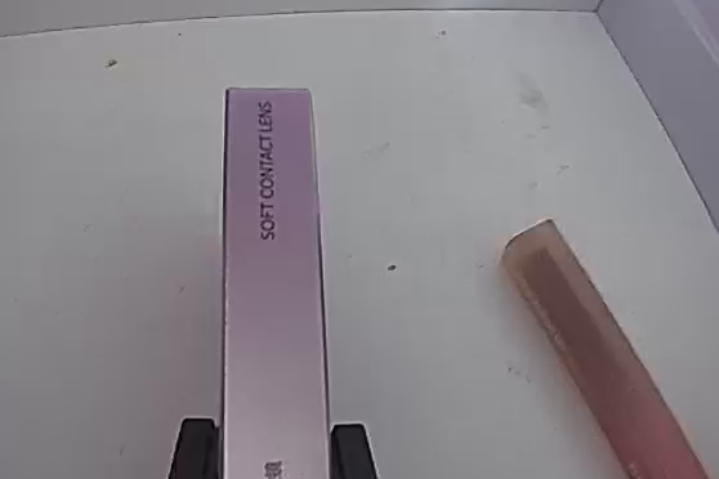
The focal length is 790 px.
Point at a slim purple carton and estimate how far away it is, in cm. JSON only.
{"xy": [278, 470], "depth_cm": 10.7}
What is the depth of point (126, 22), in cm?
20.8
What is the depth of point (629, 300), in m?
0.186
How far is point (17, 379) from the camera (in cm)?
15.6
